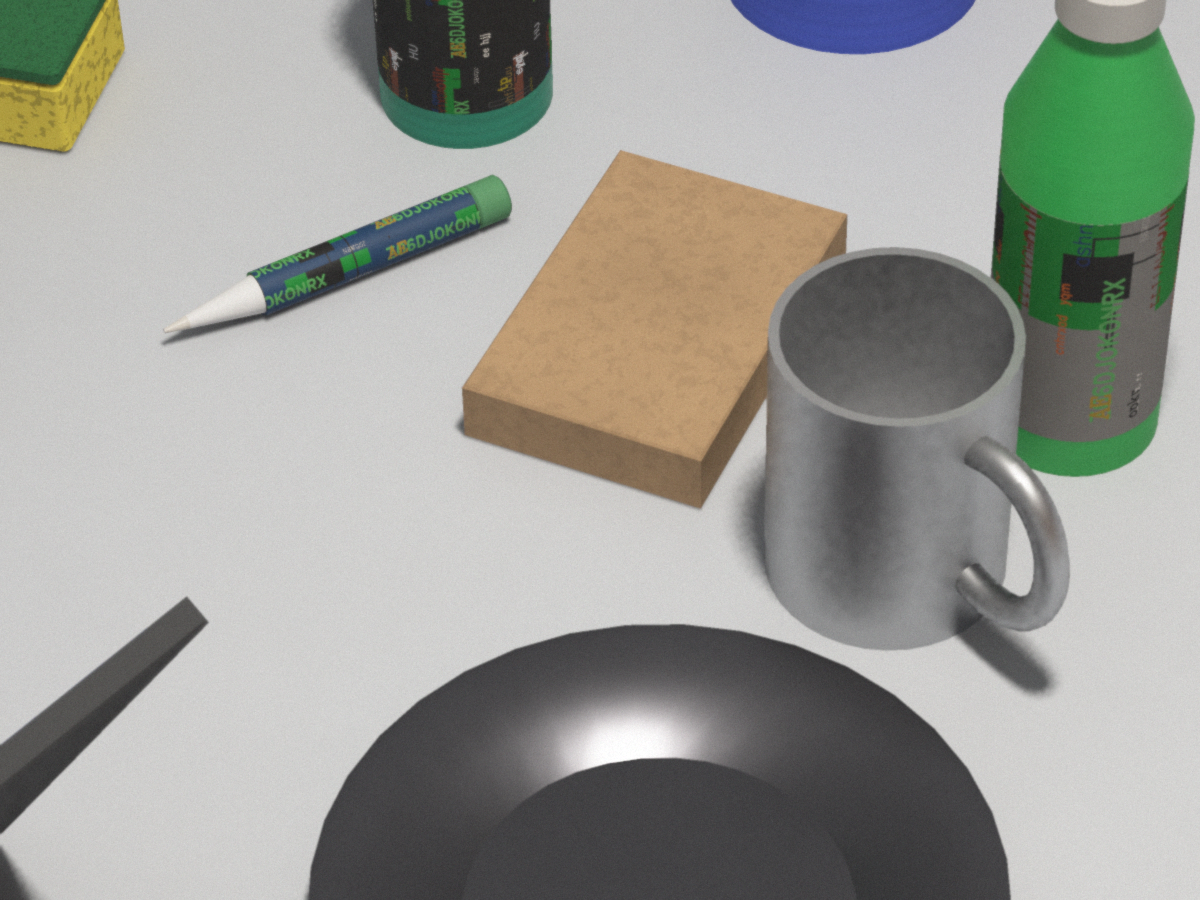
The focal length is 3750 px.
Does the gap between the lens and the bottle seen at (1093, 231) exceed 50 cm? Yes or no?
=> Yes.
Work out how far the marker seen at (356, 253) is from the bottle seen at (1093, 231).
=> Approx. 24.9 cm.
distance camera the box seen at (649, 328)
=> Approx. 113.3 cm.
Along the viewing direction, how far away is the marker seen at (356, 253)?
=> Approx. 117.3 cm.
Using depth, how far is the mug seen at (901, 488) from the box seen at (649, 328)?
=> Approx. 13.8 cm.
